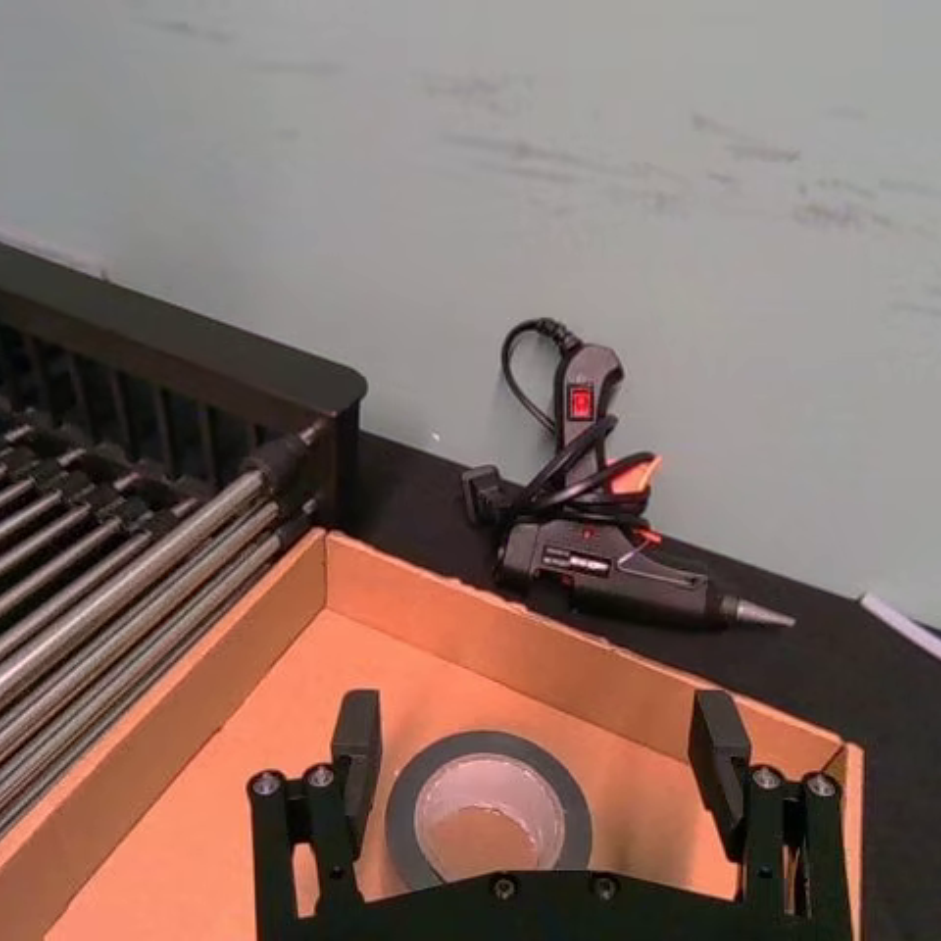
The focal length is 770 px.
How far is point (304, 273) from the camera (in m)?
0.38
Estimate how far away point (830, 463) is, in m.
0.32
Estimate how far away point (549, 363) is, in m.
0.35
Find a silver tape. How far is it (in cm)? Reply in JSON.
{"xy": [489, 808], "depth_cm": 24.8}
